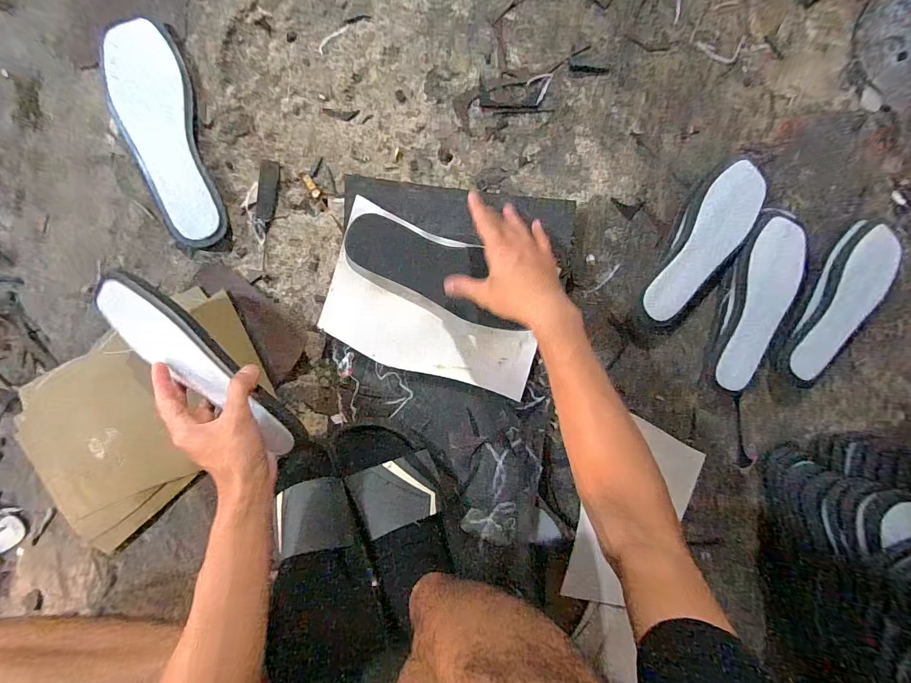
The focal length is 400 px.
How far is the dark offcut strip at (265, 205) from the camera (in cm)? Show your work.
Endpoints: (271, 160), (261, 240)
True size ≈ 10.2 cm
Apparent size = √((271 − 261)² + (240 − 160)²) = 81 px
Distance from the camera = focal length × true size / apparent size = 400 × 10.2 / 81 = 50.4 cm
